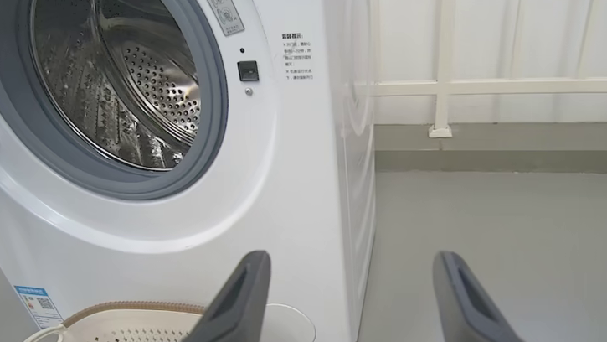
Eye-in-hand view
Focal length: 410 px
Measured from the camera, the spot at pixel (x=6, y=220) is 62.8 centimetres away.
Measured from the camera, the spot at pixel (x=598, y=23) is 107.0 centimetres away.
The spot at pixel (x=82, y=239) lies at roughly 61.1 centimetres from the camera.
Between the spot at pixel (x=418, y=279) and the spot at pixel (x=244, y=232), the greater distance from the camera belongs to the spot at pixel (x=418, y=279).
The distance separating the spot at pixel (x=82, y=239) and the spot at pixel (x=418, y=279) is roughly 57.2 centimetres.
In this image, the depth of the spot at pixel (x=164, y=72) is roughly 77.4 centimetres.
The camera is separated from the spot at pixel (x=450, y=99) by 132.2 centimetres.
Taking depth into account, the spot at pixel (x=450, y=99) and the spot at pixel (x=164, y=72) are 90.4 centimetres apart.
